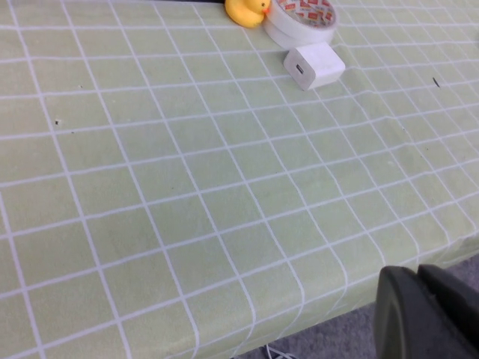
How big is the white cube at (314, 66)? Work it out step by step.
True span ≈ 5.3 cm
Edge pixels: (299, 46), (328, 83)
Apparent span = sqrt((328 - 299)^2 + (83 - 46)^2) = 47 px
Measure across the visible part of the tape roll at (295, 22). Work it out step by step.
True span ≈ 8.7 cm
Edge pixels: (264, 24), (337, 24)
Apparent span = 337 - 264 = 73 px
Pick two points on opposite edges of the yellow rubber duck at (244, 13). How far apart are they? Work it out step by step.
True span ≈ 4.3 cm
Edge pixels: (227, 13), (265, 13)
Apparent span = 265 - 227 = 38 px
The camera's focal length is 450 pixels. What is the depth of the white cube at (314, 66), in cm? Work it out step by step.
Depth = focal length * true span / apparent span = 450 * 5.3 / 47 = 50.7 cm
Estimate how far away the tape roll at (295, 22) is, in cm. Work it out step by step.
Depth = focal length * true span / apparent span = 450 * 8.7 / 73 = 53.6 cm
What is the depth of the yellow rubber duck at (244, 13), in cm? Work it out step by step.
Depth = focal length * true span / apparent span = 450 * 4.3 / 38 = 50.9 cm
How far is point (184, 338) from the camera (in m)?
0.310
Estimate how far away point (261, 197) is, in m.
0.400
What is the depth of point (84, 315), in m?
0.291
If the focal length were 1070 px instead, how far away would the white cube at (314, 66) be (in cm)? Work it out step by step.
Depth = focal length * true span / apparent span = 1070 * 5.3 / 47 = 120.7 cm
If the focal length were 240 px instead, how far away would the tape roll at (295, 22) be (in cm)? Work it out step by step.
Depth = focal length * true span / apparent span = 240 * 8.7 / 73 = 28.6 cm
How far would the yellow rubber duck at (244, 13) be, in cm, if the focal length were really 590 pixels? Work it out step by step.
Depth = focal length * true span / apparent span = 590 * 4.3 / 38 = 66.8 cm
